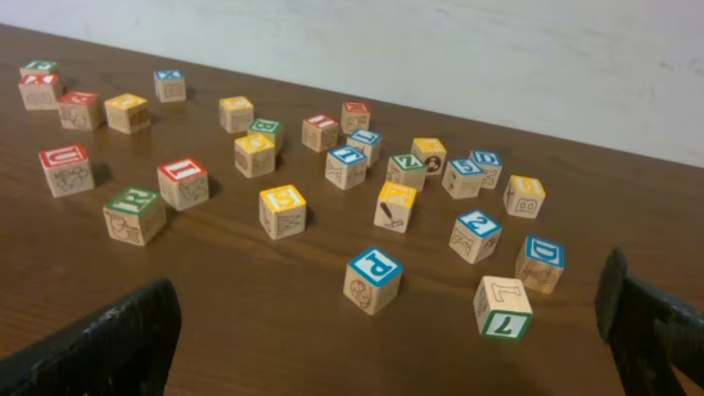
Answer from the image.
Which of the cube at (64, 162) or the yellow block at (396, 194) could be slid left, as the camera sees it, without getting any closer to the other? The cube
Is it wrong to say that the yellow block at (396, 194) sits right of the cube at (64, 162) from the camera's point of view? No
